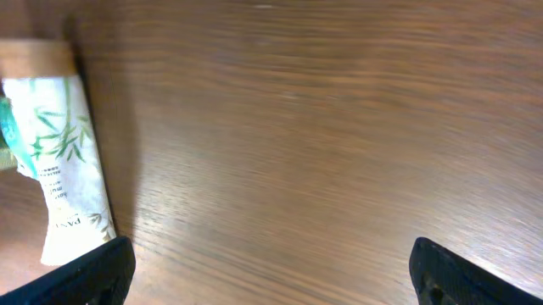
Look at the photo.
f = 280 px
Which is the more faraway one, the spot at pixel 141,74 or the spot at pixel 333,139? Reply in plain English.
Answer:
Ranking the spot at pixel 141,74 and the spot at pixel 333,139 by depth, the farther comes out as the spot at pixel 141,74.
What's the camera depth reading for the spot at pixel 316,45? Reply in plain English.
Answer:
Along the camera's viewing axis, the spot at pixel 316,45 is 6.6 in out.
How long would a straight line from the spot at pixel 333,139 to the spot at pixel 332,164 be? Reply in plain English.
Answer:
The distance separating the spot at pixel 333,139 and the spot at pixel 332,164 is roughly 0.7 in.
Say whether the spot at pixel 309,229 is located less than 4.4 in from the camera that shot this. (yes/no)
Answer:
no
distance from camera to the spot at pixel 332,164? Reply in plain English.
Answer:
The camera is separated from the spot at pixel 332,164 by 7.2 in.
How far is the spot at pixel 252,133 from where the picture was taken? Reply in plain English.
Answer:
The distance from the camera to the spot at pixel 252,133 is 7.7 in.
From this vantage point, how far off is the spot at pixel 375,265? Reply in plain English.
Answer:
The spot at pixel 375,265 lies at roughly 7.4 in from the camera.
